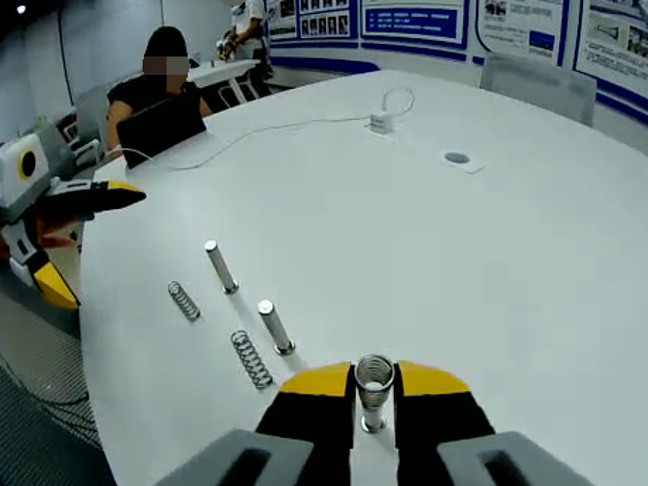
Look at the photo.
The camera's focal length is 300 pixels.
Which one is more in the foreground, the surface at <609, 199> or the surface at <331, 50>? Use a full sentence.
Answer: When the surface at <609, 199> and the surface at <331, 50> are compared by distance to the camera, the closer is the surface at <609, 199>.
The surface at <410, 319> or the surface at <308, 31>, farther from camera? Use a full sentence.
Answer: In this photo, of the surface at <410, 319> and the surface at <308, 31>, the more distant one is the surface at <308, 31>.
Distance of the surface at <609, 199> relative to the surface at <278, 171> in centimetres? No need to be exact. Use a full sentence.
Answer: The segment joining the surface at <278, 171> and the surface at <609, 199> has a length of 56 cm.
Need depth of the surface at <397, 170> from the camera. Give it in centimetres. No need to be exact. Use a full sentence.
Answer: From the viewpoint of this photo, the surface at <397, 170> is 42 cm away.
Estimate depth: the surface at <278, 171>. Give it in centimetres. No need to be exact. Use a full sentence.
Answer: The depth at the surface at <278, 171> is 46 cm.
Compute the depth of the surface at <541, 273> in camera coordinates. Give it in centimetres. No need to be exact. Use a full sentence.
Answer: The distance from the camera to the surface at <541, 273> is 25 cm.
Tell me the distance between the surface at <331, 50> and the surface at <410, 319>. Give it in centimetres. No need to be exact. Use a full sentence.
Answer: The estimated distance from the surface at <410, 319> to the surface at <331, 50> is 351 cm.
